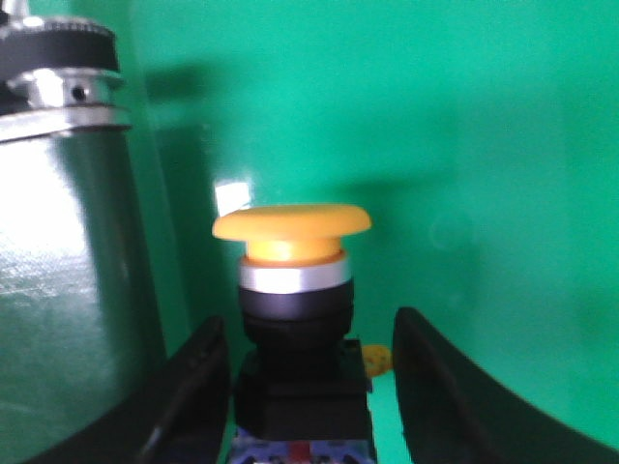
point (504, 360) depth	8 inches
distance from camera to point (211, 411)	3 inches
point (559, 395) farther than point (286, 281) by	4 inches
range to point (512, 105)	7 inches
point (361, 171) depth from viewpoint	8 inches
